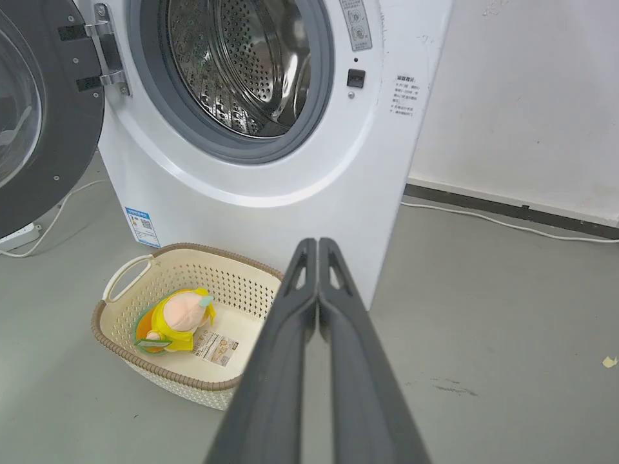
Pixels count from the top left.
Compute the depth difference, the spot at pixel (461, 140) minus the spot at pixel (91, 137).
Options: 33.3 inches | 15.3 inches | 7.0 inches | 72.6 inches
15.3 inches
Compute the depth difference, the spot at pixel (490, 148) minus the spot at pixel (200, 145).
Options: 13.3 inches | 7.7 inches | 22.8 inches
13.3 inches
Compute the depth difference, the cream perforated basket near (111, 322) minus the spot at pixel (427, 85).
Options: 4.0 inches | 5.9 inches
5.9 inches
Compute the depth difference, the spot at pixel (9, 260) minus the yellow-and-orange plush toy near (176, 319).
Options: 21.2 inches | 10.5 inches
10.5 inches
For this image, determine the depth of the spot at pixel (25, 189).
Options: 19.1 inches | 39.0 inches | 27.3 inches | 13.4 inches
19.1 inches
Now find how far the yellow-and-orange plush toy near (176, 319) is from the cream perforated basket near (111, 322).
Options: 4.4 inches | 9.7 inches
4.4 inches
